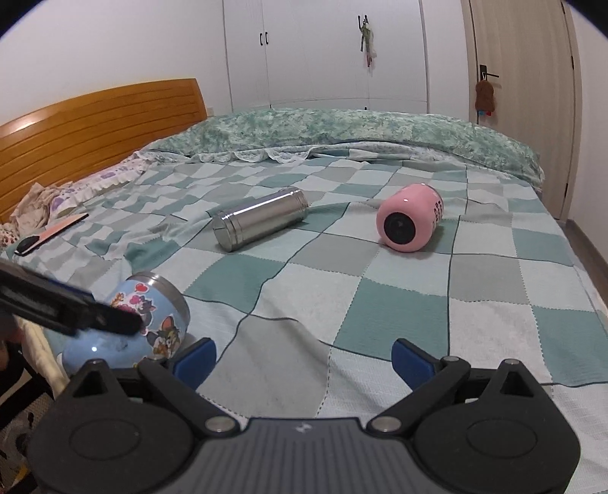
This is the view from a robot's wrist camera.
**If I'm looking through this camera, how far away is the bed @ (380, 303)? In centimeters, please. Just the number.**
27.9

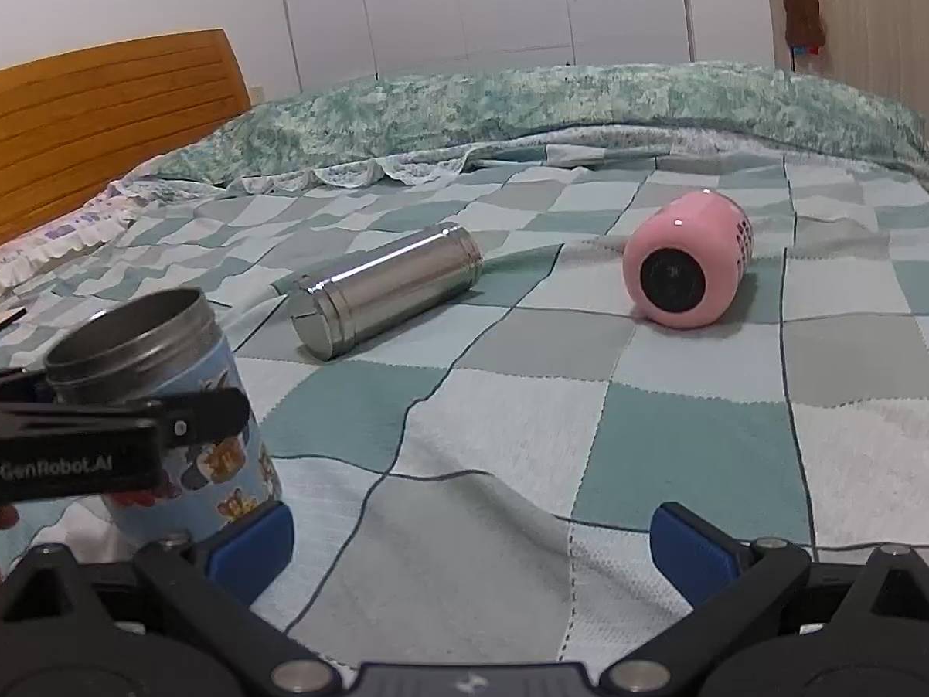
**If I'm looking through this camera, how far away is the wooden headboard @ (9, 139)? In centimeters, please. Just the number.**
110.4

